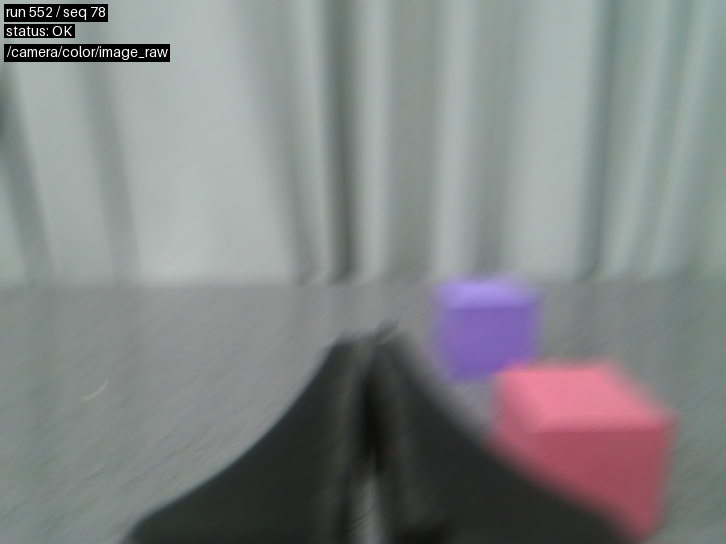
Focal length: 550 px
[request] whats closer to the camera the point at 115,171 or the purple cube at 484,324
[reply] purple cube at 484,324
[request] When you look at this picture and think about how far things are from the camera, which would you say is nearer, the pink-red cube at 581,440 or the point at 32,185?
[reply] pink-red cube at 581,440
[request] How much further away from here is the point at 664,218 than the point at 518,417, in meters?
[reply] 0.419
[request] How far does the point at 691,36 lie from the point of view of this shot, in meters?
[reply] 0.637
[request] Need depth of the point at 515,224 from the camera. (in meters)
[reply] 0.688
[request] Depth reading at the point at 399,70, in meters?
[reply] 0.636
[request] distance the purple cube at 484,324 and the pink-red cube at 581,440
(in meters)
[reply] 0.164
